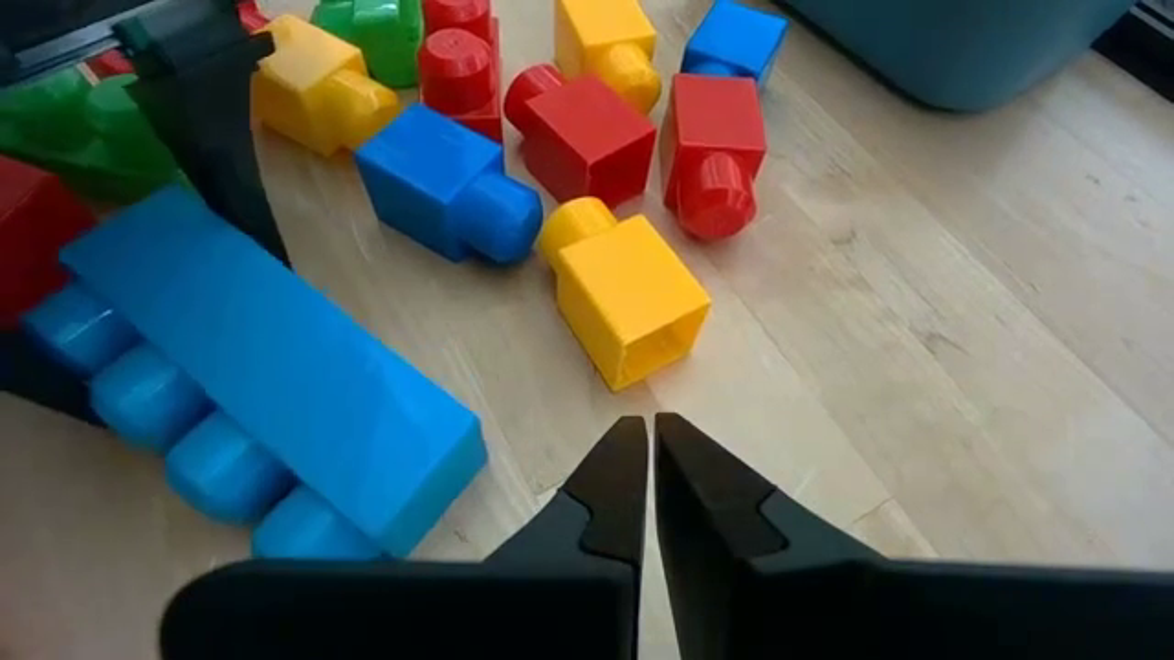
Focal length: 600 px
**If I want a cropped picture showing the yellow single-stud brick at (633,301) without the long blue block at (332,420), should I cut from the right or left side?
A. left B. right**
A

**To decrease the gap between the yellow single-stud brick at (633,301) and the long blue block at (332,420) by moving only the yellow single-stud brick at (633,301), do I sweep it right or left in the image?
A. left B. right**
A

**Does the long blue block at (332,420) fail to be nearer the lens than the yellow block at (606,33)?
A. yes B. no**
B

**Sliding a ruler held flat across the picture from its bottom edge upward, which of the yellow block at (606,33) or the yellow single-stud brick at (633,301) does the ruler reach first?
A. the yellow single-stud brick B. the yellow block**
A

